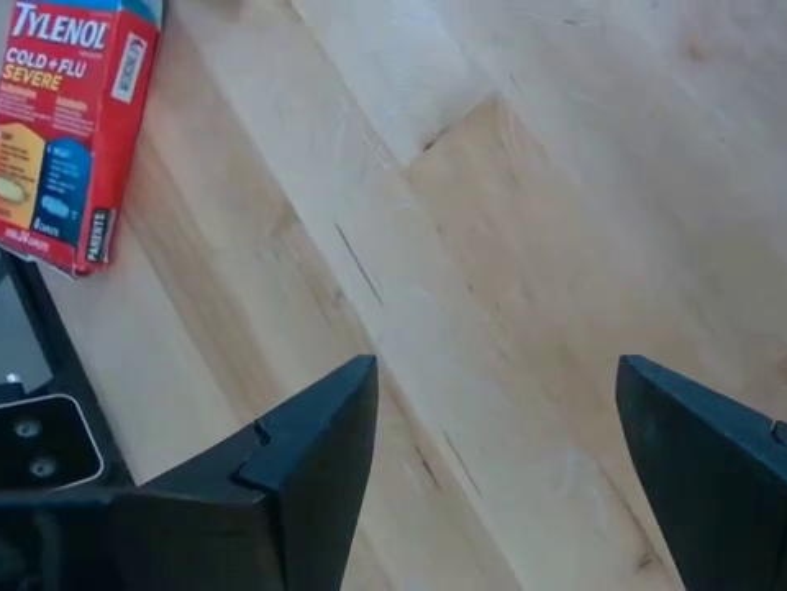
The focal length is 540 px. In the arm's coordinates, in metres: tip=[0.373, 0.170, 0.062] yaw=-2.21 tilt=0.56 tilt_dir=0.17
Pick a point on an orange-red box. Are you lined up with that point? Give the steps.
Orange-red box: at (59, 133)
Where the gripper would land: (582, 354)
Gap right in the image ~ -0.228 m
Gap up in the image ~ 0.092 m
Image right, in the arm's axes = (cos(yaw), sin(yaw)) = (cos(-2.21), sin(-2.21)) = (-0.597, -0.803)
Image up, in the arm's axes = (-sin(yaw), cos(yaw)) = (0.803, -0.597)
Move = gap right * image right + gap up * image up = -0.228 * (-0.597, -0.803) + 0.092 * (0.803, -0.597) = (0.210, 0.128) m
New position = tip + move = (0.373, 0.170) + (0.210, 0.128) = (0.583, 0.298) m
Length of the move = sqrt(0.210**2 + 0.128**2) = 0.246 m
Lined up (within 0.02 m)? 0.246 >= 0.02, so no
